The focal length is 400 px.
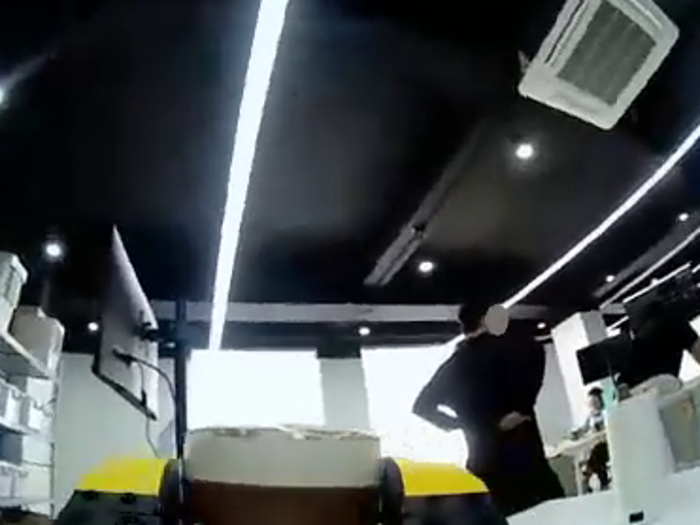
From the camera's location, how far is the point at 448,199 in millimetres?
3245

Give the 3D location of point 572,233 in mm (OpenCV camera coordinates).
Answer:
(2452, -335, 3859)

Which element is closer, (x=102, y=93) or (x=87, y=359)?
(x=102, y=93)

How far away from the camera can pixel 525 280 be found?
4.63m

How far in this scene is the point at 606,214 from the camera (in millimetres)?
3627

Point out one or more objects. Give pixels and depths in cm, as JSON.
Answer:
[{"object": "lid", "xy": [283, 491], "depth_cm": 8.4}]

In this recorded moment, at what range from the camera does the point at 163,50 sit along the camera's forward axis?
176.4 centimetres

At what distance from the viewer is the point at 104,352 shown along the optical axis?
0.65 m

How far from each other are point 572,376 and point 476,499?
20.838 feet

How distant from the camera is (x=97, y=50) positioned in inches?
64.06

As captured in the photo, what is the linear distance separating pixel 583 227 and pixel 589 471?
8.498ft

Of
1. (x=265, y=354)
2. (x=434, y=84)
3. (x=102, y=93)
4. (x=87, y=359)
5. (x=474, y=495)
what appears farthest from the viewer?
(x=265, y=354)

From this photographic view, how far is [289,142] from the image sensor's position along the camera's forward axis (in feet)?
8.32

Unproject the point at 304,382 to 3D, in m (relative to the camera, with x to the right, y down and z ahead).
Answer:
(-0.525, 1.459, 4.685)

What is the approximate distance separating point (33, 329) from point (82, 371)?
4.691ft

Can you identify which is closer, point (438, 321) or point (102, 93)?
point (102, 93)

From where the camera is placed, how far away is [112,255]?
76.6cm

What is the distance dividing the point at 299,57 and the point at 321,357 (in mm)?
3758
